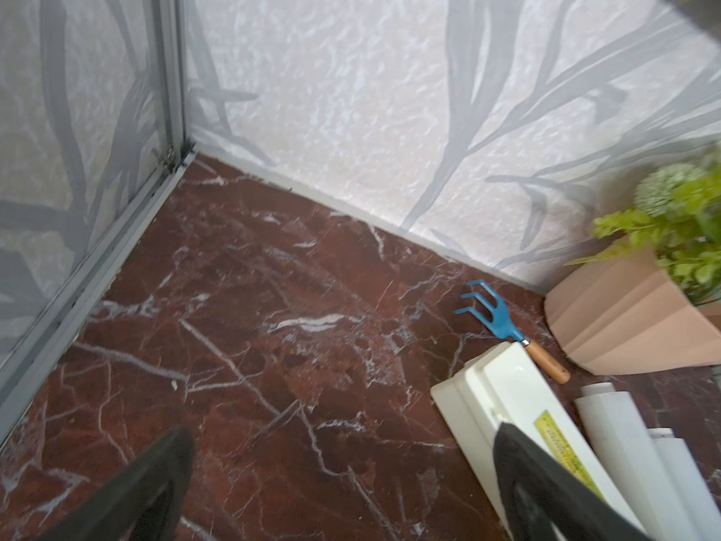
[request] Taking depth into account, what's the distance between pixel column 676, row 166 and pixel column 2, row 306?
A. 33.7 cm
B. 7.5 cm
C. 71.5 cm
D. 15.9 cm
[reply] C
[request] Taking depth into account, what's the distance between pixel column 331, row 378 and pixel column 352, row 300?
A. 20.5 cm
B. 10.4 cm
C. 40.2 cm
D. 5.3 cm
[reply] B
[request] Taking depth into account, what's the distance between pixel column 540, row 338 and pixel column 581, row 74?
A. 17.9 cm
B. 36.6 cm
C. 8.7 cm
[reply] B
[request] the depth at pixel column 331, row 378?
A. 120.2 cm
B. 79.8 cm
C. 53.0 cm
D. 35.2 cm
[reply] D
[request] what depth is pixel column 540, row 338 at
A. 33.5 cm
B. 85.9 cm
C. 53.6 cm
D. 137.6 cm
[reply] C
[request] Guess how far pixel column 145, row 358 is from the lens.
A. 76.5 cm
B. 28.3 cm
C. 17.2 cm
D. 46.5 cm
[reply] B
